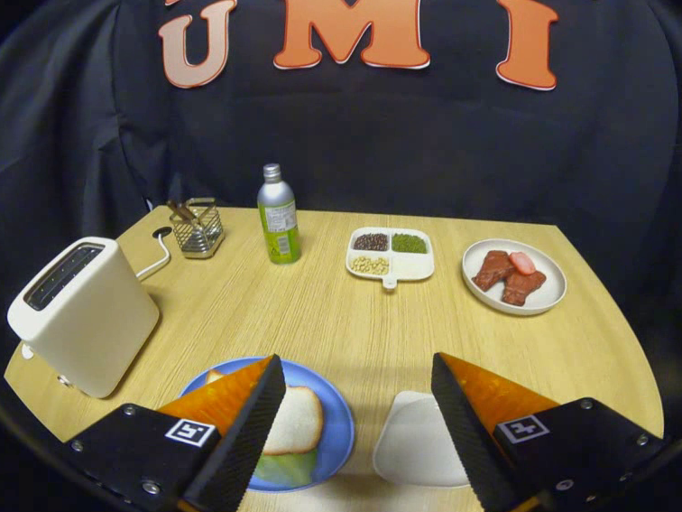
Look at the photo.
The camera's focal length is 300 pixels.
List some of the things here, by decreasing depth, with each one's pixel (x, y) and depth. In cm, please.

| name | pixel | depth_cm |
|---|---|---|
| metal wire basket | [201, 237] | 54.8 |
| white divided dish | [402, 266] | 52.0 |
| brown meat piece | [497, 265] | 49.9 |
| green bottle | [275, 198] | 46.9 |
| brown meat piece | [518, 286] | 45.3 |
| white round plate | [553, 291] | 45.1 |
| blue plate | [336, 443] | 24.2 |
| white divided dish | [414, 446] | 24.0 |
| bread slice | [297, 426] | 23.5 |

